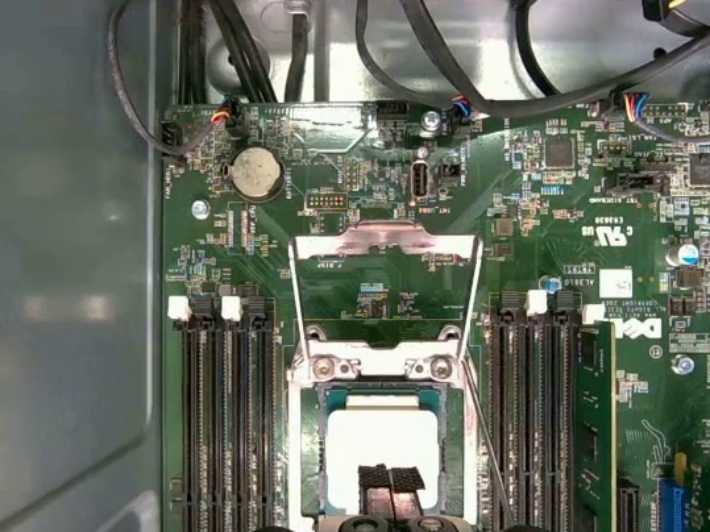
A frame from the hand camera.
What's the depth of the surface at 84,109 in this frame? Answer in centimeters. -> 16.4
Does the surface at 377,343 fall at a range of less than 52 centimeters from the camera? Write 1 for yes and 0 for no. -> 1
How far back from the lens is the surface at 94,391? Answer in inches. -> 6.6
